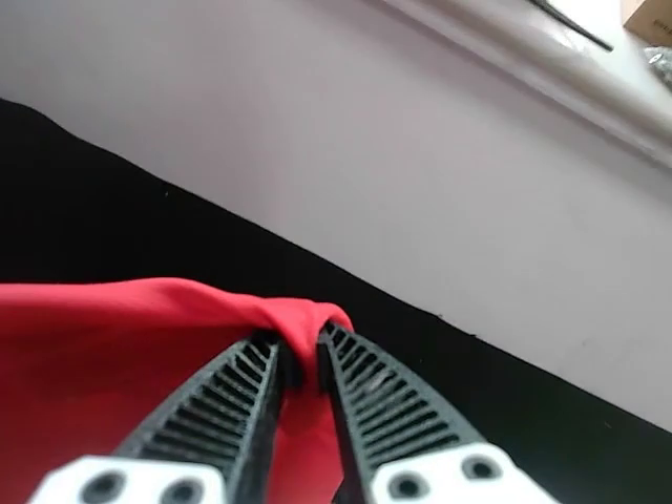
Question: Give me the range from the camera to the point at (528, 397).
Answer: Around 44.1 centimeters

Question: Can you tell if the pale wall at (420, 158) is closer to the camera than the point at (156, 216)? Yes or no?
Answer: Yes

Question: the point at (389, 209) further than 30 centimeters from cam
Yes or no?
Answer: Yes

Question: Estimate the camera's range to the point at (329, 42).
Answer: Around 31.3 centimeters

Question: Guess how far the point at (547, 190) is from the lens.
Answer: Around 34.6 centimeters

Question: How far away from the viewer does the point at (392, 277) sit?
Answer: Around 45.2 centimeters

